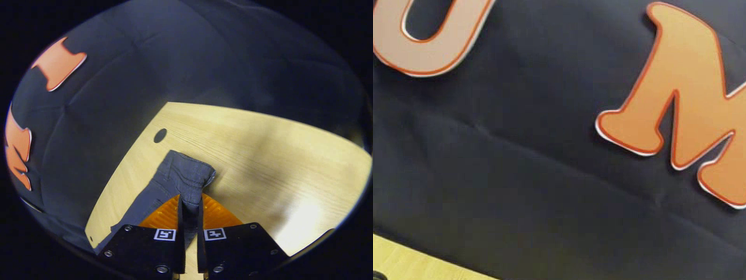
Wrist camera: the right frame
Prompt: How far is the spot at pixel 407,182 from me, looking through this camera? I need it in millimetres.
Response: 543 mm

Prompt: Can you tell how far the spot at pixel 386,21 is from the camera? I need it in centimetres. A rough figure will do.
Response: 46 cm

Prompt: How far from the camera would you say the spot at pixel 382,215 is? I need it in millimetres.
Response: 558 mm

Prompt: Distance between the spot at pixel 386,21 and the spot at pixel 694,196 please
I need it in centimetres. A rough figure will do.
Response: 68 cm

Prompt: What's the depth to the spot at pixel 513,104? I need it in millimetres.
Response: 496 mm

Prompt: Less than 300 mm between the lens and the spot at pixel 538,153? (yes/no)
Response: no

